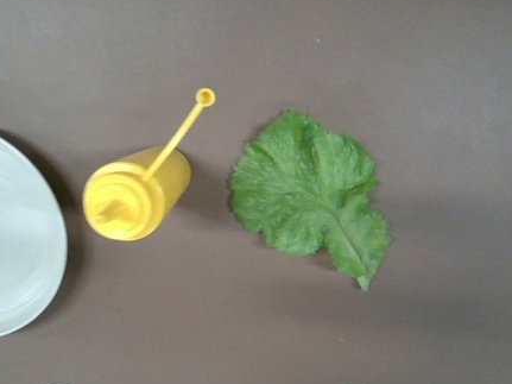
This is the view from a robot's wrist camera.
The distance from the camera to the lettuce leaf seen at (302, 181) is 39.0 cm.
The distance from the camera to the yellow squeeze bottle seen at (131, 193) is 25.5 cm.
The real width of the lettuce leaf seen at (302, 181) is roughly 14.2 cm.
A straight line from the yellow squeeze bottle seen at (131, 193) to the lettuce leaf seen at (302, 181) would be 17.7 cm long.
